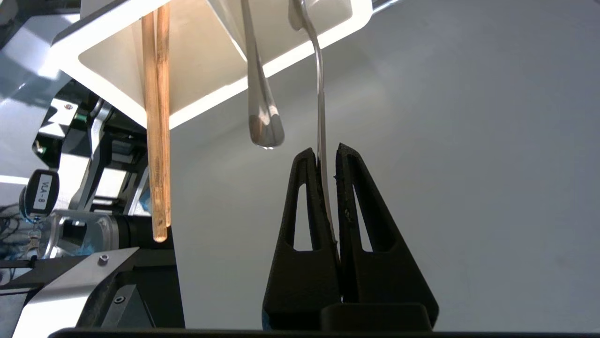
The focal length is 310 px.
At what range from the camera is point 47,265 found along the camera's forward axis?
0.32 m

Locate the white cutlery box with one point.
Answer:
(196, 61)

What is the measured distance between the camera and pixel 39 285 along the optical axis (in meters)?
0.30

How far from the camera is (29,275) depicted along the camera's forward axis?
29.8 centimetres

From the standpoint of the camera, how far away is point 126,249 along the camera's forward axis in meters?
0.39

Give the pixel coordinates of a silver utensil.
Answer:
(320, 93)

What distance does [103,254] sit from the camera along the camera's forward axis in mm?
367

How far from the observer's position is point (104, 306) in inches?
13.83

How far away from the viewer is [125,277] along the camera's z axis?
0.36 metres

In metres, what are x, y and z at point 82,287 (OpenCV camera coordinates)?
(-0.232, 0.125, 0.322)

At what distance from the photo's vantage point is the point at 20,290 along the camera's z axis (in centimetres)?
28.3

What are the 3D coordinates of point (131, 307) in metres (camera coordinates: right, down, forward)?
(-0.198, 0.161, 0.356)
